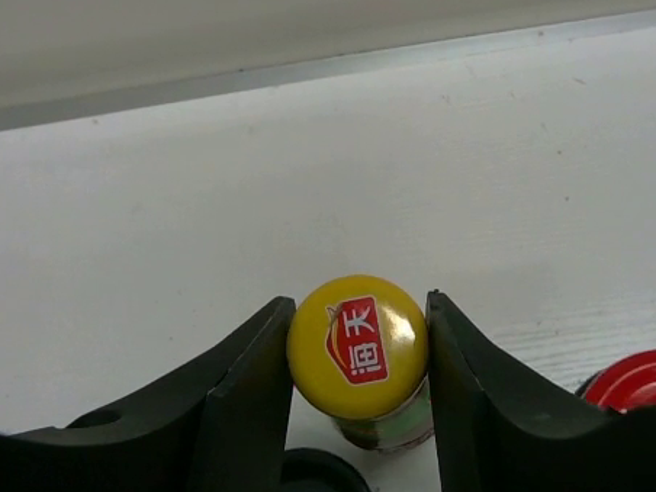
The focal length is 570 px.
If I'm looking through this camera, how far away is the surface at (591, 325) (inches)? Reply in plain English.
Roughly 12.0 inches.

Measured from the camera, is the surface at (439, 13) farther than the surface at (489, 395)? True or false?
true

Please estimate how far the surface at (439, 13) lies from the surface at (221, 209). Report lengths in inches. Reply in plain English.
I get 8.0 inches.

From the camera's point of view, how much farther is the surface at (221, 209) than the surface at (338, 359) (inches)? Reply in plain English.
Roughly 10.0 inches farther from the camera.

